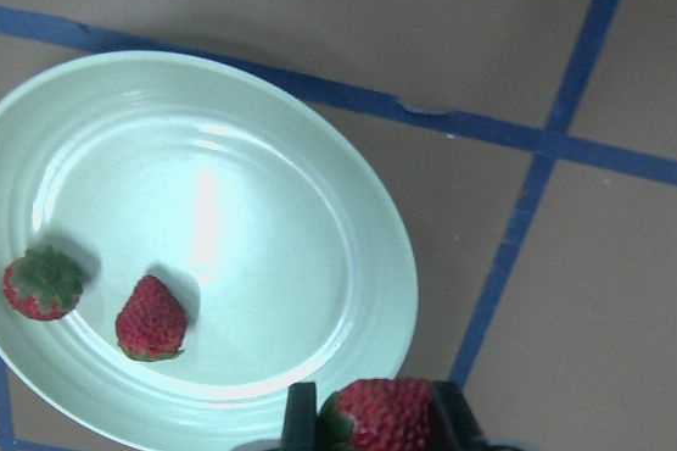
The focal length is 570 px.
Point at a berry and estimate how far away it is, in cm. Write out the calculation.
Location: (150, 324)
Edge pixels: (134, 358), (172, 294)
Apparent span = √((172 − 134)² + (358 − 294)²) = 74 px
Real span ≈ 3.3 cm
Distance from the camera = focal length × real span ÷ apparent span = 570 × 3.3 ÷ 74 = 25.4 cm
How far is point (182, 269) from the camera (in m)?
0.262
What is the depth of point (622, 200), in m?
0.239
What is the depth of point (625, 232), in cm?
24.6
